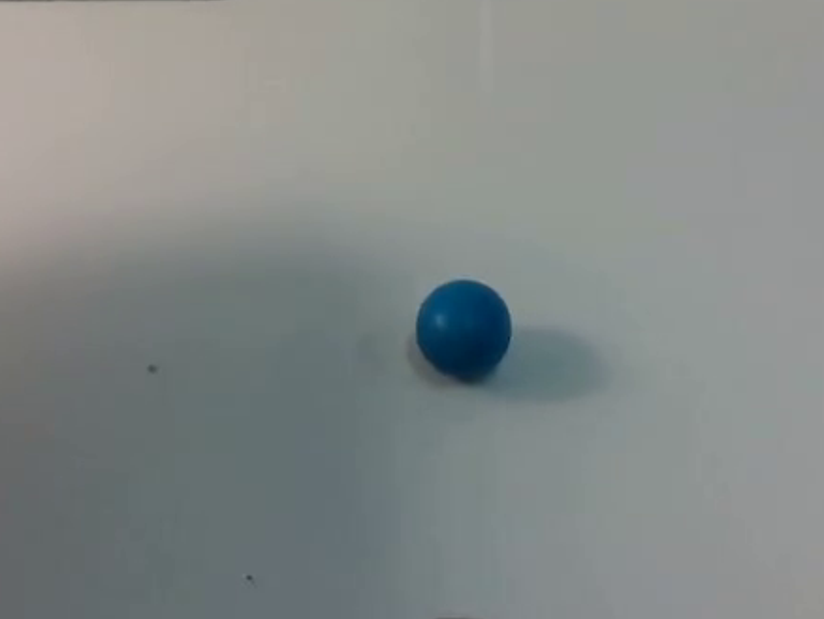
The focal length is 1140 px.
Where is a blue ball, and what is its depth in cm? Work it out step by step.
Location: (463, 320)
Opposite edges: (429, 294), (497, 362)
Span in pixels = √((497 - 429)² + (362 - 294)²) = 96 px
Physical span ≈ 4.3 cm
Distance = focal length · physical span / span in pixels = 1140 · 4.3 / 96 = 51.1 cm
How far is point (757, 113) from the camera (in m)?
0.66
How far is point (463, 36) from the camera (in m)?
0.70
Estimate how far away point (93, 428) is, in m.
0.51
